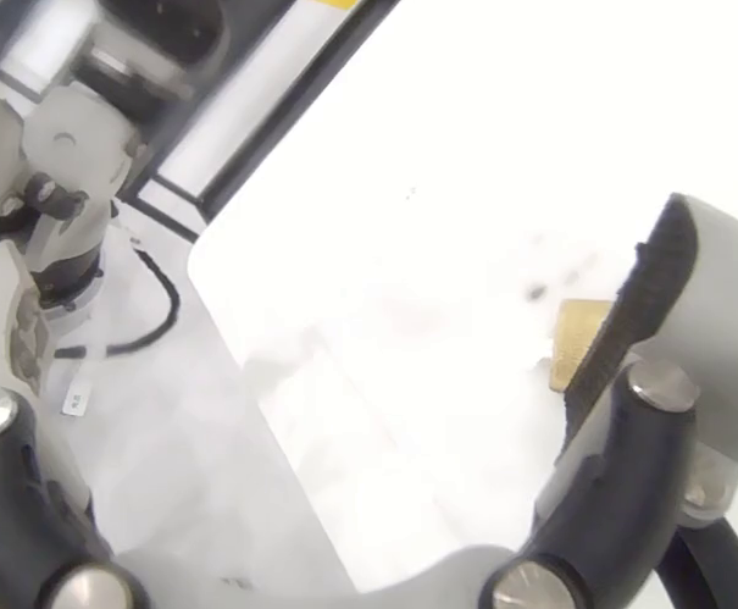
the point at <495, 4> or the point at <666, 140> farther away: The point at <495, 4>.
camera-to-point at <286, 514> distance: 108 centimeters.
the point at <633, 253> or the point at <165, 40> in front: The point at <165, 40>.
